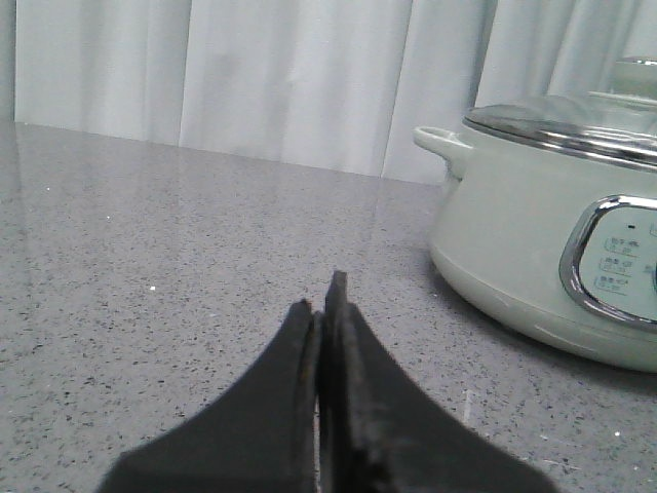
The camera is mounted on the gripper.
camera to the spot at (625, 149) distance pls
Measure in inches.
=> 11.2 inches
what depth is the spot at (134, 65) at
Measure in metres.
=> 0.734 metres
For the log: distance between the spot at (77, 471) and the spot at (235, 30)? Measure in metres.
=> 0.636 metres
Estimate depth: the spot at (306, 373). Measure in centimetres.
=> 9.4 centimetres
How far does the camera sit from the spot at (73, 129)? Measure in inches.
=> 30.5 inches
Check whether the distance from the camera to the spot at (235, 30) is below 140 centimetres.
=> Yep
